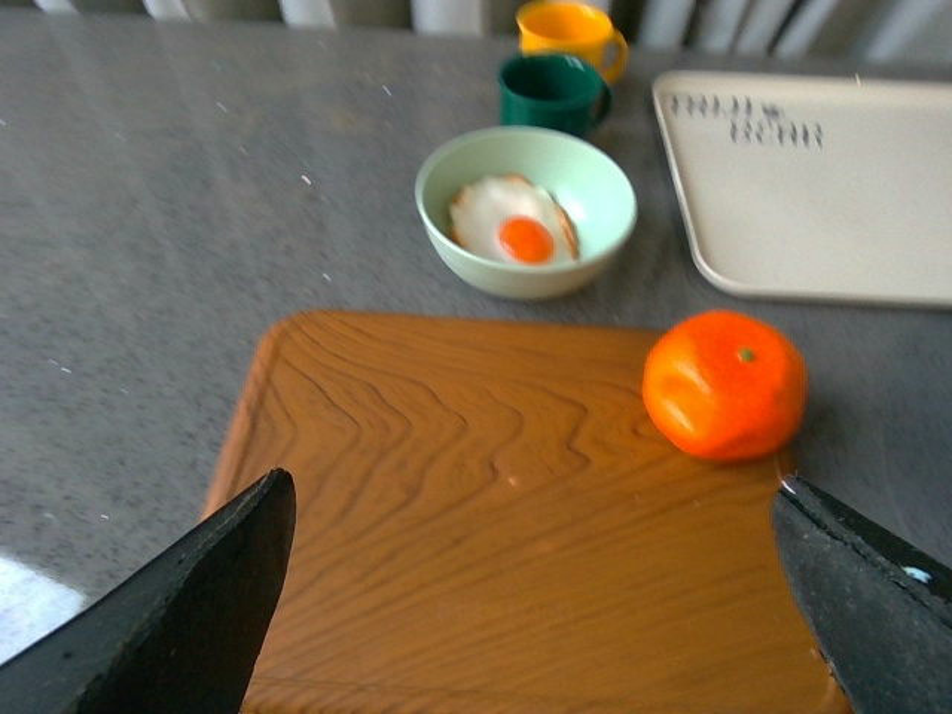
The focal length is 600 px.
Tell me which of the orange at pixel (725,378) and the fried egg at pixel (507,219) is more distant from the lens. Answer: fried egg
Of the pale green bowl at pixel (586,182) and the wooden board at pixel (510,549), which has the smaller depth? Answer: wooden board
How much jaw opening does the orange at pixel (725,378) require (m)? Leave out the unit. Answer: 0.073
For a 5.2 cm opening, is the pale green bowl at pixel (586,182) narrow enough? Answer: no
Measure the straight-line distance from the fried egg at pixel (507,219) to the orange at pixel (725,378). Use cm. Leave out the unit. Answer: 17.9
